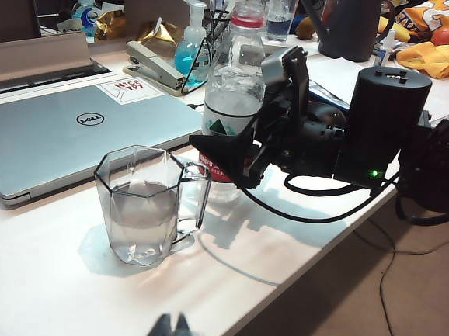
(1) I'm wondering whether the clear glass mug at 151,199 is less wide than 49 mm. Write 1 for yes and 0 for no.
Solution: 0
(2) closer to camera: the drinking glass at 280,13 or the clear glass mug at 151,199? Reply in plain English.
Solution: Between the clear glass mug at 151,199 and the drinking glass at 280,13, the nearer to the camera turns out to be the clear glass mug.
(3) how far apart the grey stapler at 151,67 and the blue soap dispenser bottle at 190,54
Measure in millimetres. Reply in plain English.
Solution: Going straight from the grey stapler at 151,67 to the blue soap dispenser bottle at 190,54 covers 80 mm.
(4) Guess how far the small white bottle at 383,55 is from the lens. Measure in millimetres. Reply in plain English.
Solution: Relative to the camera, the small white bottle at 383,55 sits at a depth of 910 mm.
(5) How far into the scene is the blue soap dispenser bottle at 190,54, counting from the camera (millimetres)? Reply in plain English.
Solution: Along the camera's viewing axis, the blue soap dispenser bottle at 190,54 is 691 mm out.
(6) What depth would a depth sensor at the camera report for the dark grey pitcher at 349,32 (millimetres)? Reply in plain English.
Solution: The camera sees the dark grey pitcher at 349,32 at a depth of 926 mm.
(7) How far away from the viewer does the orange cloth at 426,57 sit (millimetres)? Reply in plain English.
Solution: The orange cloth at 426,57 appears at a camera distance of 972 mm.
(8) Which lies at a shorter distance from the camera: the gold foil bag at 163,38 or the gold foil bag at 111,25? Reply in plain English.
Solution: Checking the gold foil bag at 163,38 against the gold foil bag at 111,25, the one with less depth is the gold foil bag at 163,38.
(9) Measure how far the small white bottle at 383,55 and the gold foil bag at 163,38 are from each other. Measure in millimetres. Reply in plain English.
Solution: The actual distance between the small white bottle at 383,55 and the gold foil bag at 163,38 is close to 571 mm.
